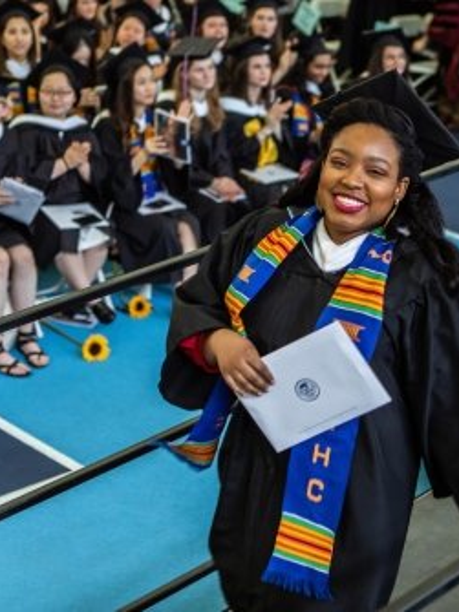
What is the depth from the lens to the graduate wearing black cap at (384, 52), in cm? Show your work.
Opposite edges: (360, 72), (407, 72)
Actual size across the line of sight ≈ 28.2 cm
Apparent size = 407 − 360 = 47 px
Focal length ≈ 1430 px
Depth = focal length × actual size ÷ apparent size = 1430 × 28.2 ÷ 47 = 858.0 cm
